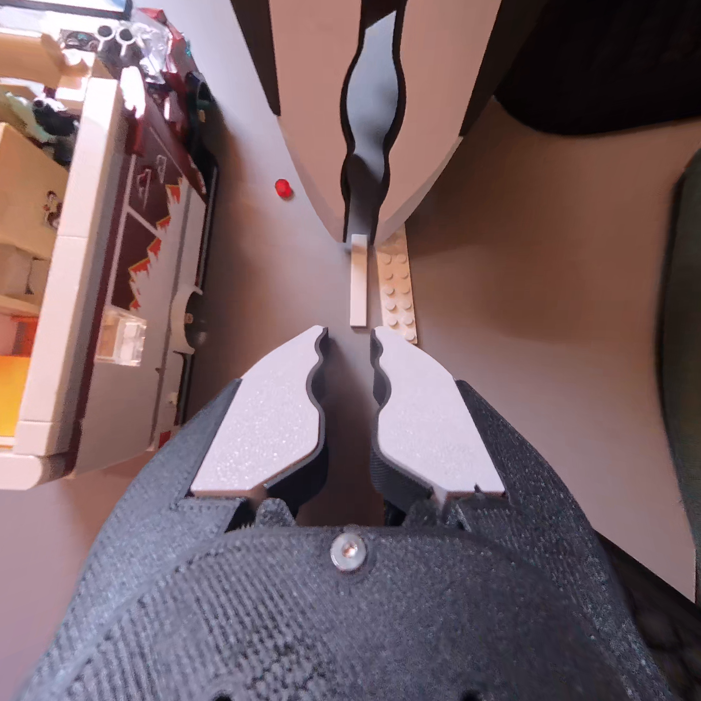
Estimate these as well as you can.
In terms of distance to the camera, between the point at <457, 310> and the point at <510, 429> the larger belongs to the point at <457, 310>.
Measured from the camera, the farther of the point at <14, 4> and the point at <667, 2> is the point at <667, 2>.
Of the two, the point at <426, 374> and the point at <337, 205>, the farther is the point at <337, 205>.
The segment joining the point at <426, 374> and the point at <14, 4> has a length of 18.0 cm.
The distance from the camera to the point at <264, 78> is 9.6 cm.
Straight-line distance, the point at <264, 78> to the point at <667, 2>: 23.1 cm.
